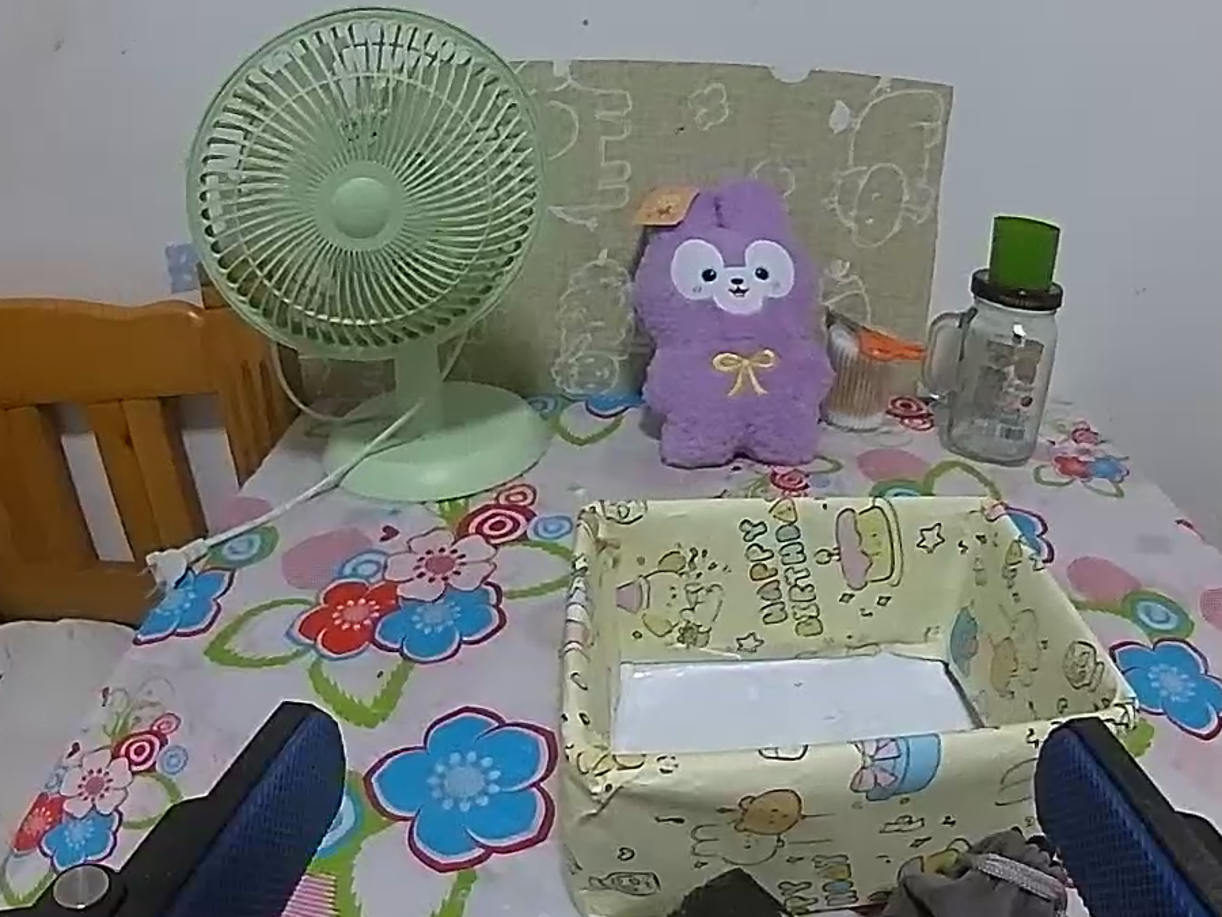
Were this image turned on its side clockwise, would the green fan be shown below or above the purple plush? above
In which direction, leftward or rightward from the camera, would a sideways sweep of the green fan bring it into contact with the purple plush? rightward
